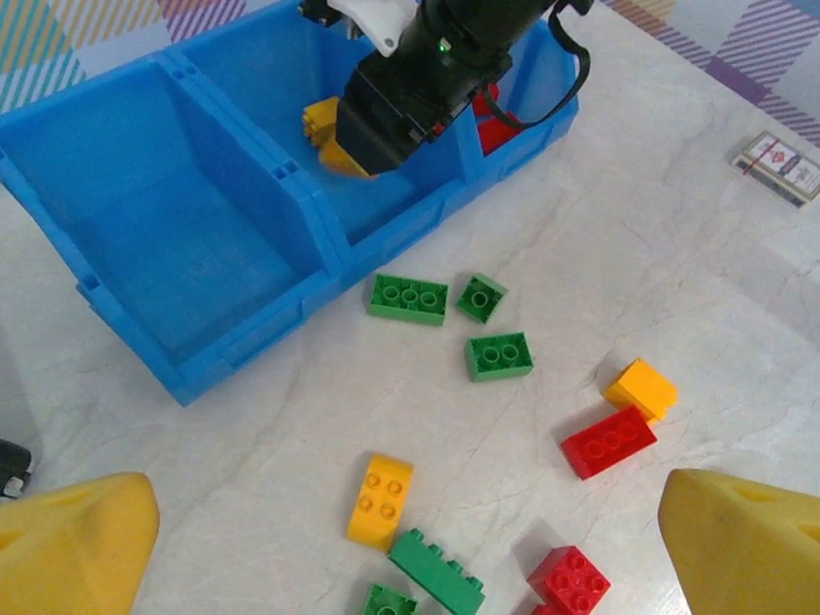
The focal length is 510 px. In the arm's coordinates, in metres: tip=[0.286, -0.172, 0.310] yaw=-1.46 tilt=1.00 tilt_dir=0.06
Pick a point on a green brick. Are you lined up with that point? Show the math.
Green brick: pixel (456, 592)
Spot straight below the gripper: (370, 582)
Error right in the image ≈ 0.054 m
Error up in the image ≈ -0.007 m
Image right, in the arm's axes = (cos(yaw), sin(yaw)) = (cos(-1.46), sin(-1.46)) = (0.111, -0.994)
Image up, in the arm's axes = (-sin(yaw), cos(yaw)) = (0.994, 0.111)
Move = error right × image right + error up × image up = 0.054 × (0.111, -0.994) + (-0.007) × (0.994, 0.111) = (-0.001, -0.054) m
Target = tip + move = (0.286, -0.172) + (-0.001, -0.054) = (0.285, -0.226) m
Length of the move = √((-0.001)² + (-0.054)²) = 0.054 m
Lined up (within 0.02 m)? 0.054 ≥ 0.02, so no
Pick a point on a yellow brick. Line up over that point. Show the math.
Yellow brick: pixel (379, 502)
Spot straight below the gripper: (370, 582)
Error right in the image ≈ 0.004 m
Error up in the image ≈ 0.048 m
Image right, in the arm's axes = (cos(yaw), sin(yaw)) = (cos(-1.46), sin(-1.46)) = (0.111, -0.994)
Image up, in the arm's axes = (-sin(yaw), cos(yaw)) = (0.994, 0.111)
Move = error right × image right + error up × image up = 0.004 × (0.111, -0.994) + 0.048 × (0.994, 0.111) = (0.048, 0.001) m
Target = tip + move = (0.286, -0.172) + (0.048, 0.001) = (0.334, -0.171) m
Length of the move = √(0.048² + 0.001²) = 0.048 m
Lined up before moving (within 0.02 m)? 0.048 ≥ 0.02, so no
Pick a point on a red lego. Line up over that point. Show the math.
Red lego: pixel (622, 434)
Spot straight below the gripper: (370, 582)
Error right in the image ≈ 0.187 m
Error up in the image ≈ 0.098 m
Image right, in the arm's axes = (cos(yaw), sin(yaw)) = (cos(-1.46), sin(-1.46)) = (0.111, -0.994)
Image up, in the arm's axes = (-sin(yaw), cos(yaw)) = (0.994, 0.111)
Move = error right × image right + error up × image up = 0.187 × (0.111, -0.994) + 0.098 × (0.994, 0.111) = (0.118, -0.175) m
Target = tip + move = (0.286, -0.172) + (0.118, -0.175) = (0.404, -0.347) m
Length of the move = √(0.118² + (-0.175)²) = 0.211 m
Lined up before moving (within 0.02 m)? 0.211 ≥ 0.02, so no
